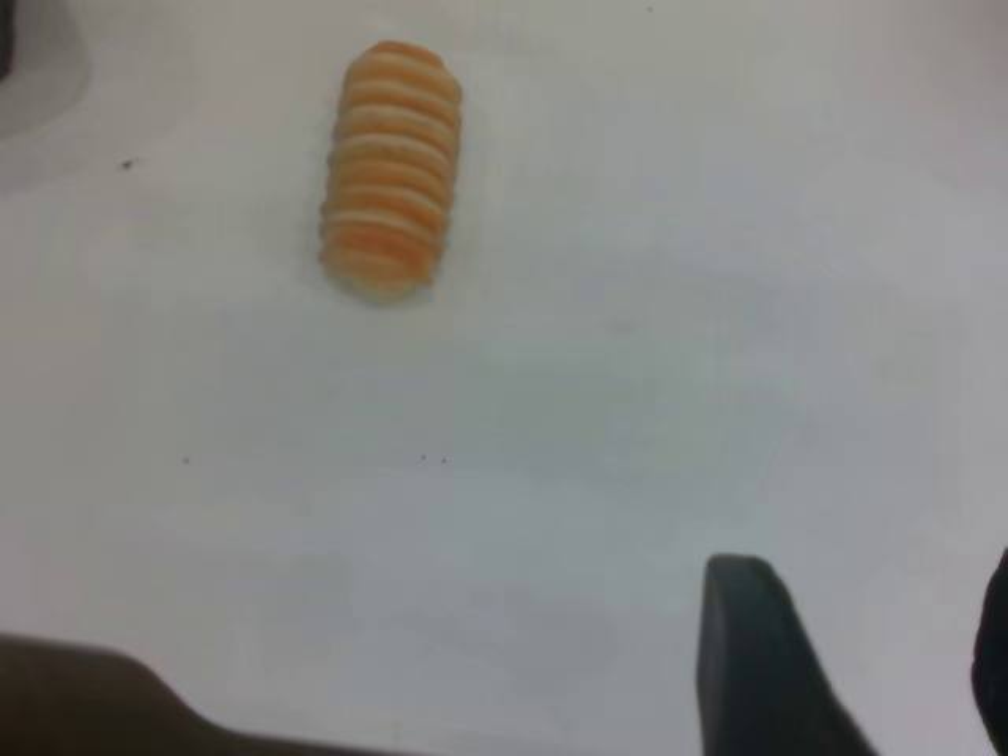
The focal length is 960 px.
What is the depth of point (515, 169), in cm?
52.5
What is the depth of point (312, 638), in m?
0.407
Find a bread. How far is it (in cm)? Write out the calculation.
Location: (394, 161)
Edges: (329, 162), (454, 180)
Apparent size = sqrt((454 - 329)^2 + (180 - 162)^2) = 126 px
Physical size ≈ 6.3 cm
Depth = focal length * physical size / apparent size = 960 * 6.3 / 126 = 48.0 cm
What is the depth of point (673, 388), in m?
0.471
